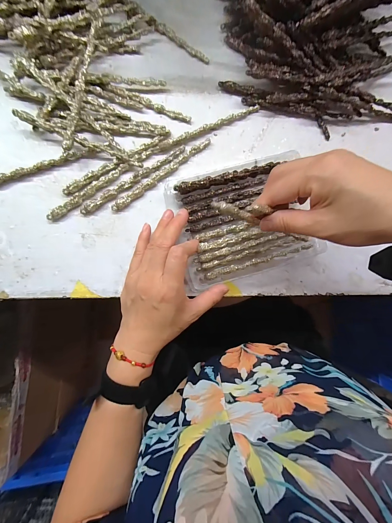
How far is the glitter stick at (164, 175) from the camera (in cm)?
31.4
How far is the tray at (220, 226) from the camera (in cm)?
31.9
